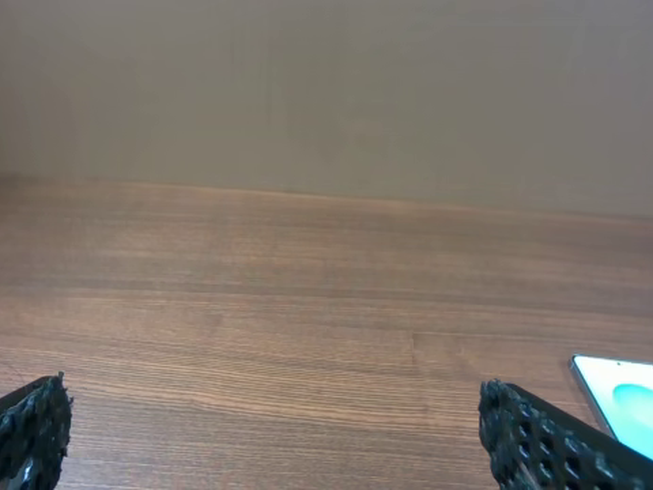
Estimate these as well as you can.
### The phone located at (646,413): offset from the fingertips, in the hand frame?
10.0 inches right, 6.5 inches down and 6.0 inches forward.

